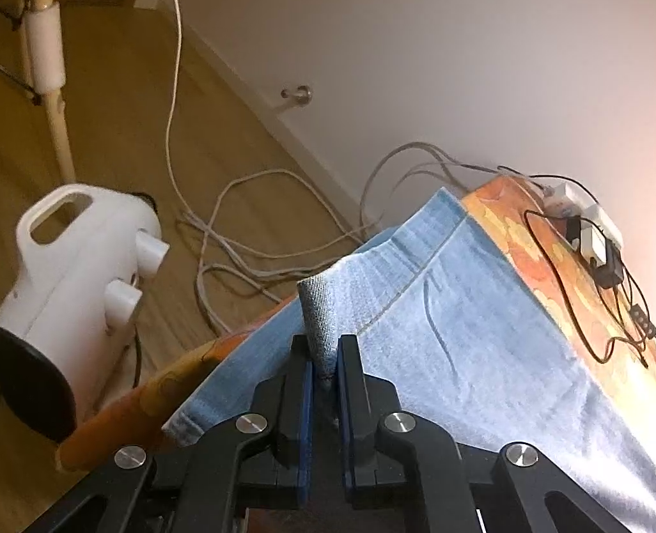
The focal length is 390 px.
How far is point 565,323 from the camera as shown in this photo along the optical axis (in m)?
0.31

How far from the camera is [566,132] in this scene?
20.72 inches

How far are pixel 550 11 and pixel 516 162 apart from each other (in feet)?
0.90

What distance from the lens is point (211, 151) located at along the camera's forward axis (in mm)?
740

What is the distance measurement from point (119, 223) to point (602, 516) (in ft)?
1.05

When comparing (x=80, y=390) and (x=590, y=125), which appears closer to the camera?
(x=80, y=390)

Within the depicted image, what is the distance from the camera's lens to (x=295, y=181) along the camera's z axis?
824 millimetres

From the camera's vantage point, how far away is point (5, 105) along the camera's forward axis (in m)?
0.51

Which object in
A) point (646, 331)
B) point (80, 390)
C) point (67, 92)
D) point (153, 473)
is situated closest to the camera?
point (153, 473)

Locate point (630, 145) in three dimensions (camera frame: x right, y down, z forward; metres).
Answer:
(0.485, -0.184, 0.464)

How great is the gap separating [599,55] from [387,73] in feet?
1.30

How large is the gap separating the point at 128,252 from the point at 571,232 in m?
0.55

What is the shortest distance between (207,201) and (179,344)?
28.7cm

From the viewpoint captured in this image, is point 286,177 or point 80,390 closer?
point 80,390

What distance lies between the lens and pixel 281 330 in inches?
6.04

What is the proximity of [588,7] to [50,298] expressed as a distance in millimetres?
767

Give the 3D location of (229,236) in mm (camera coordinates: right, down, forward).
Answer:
(-164, -49, 638)

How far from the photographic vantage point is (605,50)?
17.00 inches

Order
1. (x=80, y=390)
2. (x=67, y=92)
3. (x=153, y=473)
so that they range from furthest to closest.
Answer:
1. (x=67, y=92)
2. (x=80, y=390)
3. (x=153, y=473)

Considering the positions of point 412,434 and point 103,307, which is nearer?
point 412,434

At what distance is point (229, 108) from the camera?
85.3cm

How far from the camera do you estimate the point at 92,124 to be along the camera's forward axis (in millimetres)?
616

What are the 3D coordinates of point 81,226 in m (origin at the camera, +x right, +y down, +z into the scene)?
(-0.179, -0.026, 0.242)
